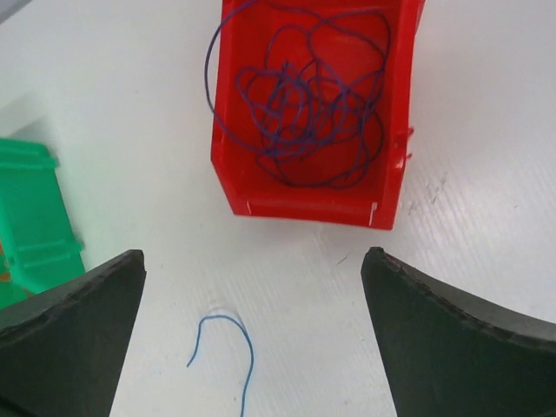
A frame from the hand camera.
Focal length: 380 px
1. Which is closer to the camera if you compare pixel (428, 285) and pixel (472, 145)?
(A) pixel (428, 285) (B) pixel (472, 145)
A
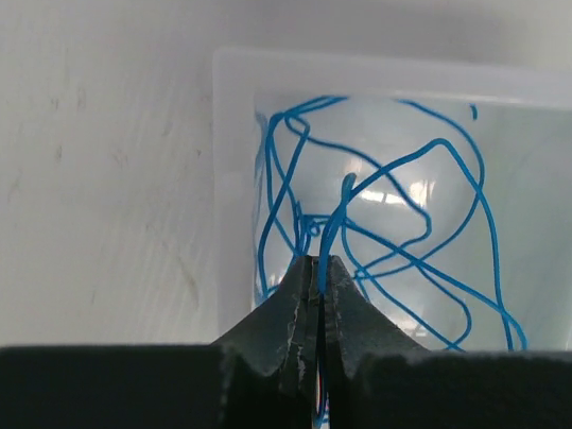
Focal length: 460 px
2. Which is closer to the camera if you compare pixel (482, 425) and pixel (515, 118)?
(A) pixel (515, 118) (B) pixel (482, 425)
B
